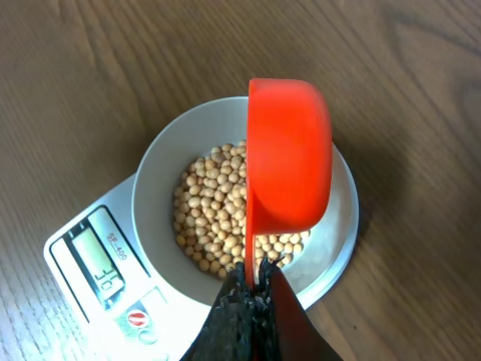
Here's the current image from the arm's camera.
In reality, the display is 19 mm wide.
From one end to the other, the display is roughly 52 mm.
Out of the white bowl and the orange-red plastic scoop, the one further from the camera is the white bowl.
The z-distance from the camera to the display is 235 mm.
